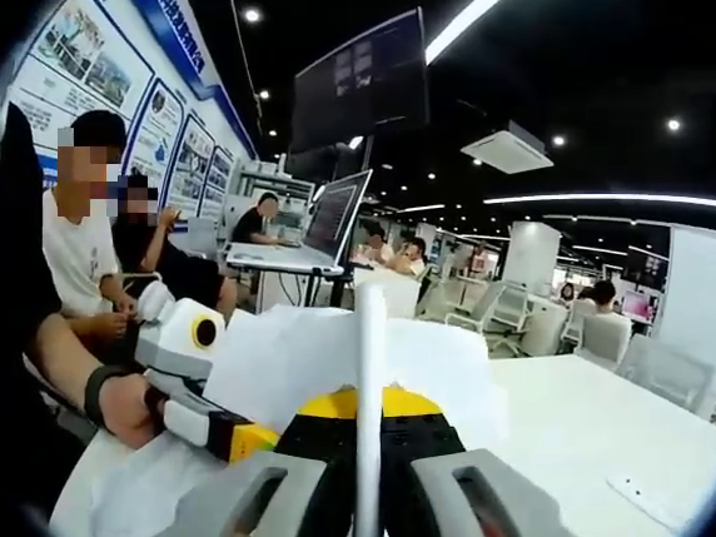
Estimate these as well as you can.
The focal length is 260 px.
Q1. Range to the spot at pixel (x=319, y=125)? Tell me briefly.
A1. Approximately 0.76 m.

Q2. Estimate how far from the lens the spot at pixel (x=396, y=207) is. Tell me briefly.
A2. Close to 4.95 m.

Q3. From where this photo was taken, how far away is the spot at pixel (x=208, y=127)? Tell me briefly.
A3. I'd say 2.37 m.

Q4. Please report the distance between the lens and the spot at pixel (x=277, y=188). Tell me briefly.
A4. Roughly 4.75 m from the viewpoint.

Q5. How far is the spot at pixel (x=397, y=227) from me, looking through this camera? Tell me briefly.
A5. Estimated at 5.08 m.

Q6. Is it more than 2 m from the camera to the spot at pixel (x=229, y=172)? Yes or no?
A6. Yes

Q7. From where this photo was taken, how far away is the spot at pixel (x=369, y=112)? Tell me briefly.
A7. It's about 0.59 m away.

